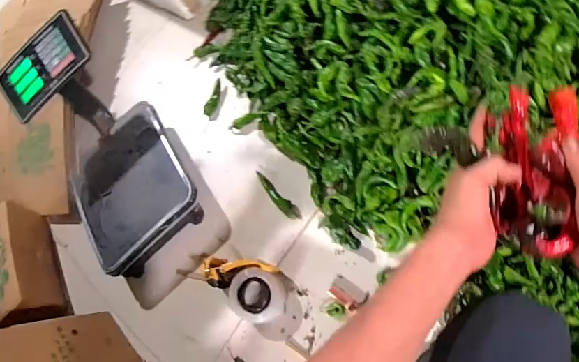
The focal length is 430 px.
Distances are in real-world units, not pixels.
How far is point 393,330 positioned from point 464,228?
11.1 centimetres

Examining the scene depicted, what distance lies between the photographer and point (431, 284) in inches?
14.02

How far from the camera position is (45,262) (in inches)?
39.96

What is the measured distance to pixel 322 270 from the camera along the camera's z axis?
0.851 metres

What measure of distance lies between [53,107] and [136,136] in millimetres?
352

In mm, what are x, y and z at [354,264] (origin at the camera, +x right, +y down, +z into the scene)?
(127, 167, 838)

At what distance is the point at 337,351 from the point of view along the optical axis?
34.1cm

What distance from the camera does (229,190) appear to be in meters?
0.973

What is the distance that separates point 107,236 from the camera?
93.5 centimetres

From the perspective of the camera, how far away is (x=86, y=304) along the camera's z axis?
0.996m

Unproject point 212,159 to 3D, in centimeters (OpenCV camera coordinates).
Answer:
(-18.7, -5.1, 101.4)

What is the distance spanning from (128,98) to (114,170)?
0.268m

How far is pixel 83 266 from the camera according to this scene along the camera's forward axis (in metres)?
1.032

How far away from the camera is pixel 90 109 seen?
3.633ft

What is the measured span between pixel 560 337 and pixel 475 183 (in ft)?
0.567

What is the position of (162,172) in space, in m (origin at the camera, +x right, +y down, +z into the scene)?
(-0.287, -0.022, 0.932)
